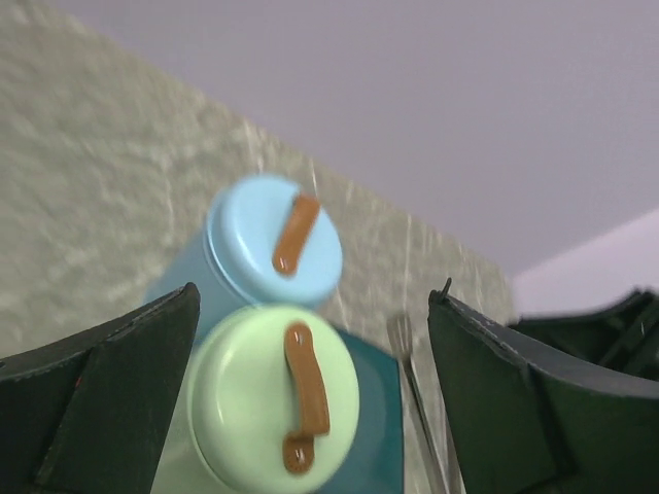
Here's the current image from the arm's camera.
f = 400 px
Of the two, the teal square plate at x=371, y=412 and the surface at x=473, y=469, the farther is the teal square plate at x=371, y=412.
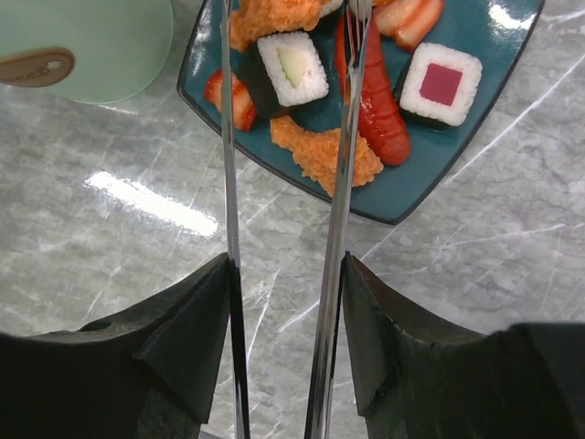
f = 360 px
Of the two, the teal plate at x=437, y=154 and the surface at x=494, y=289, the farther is the surface at x=494, y=289.
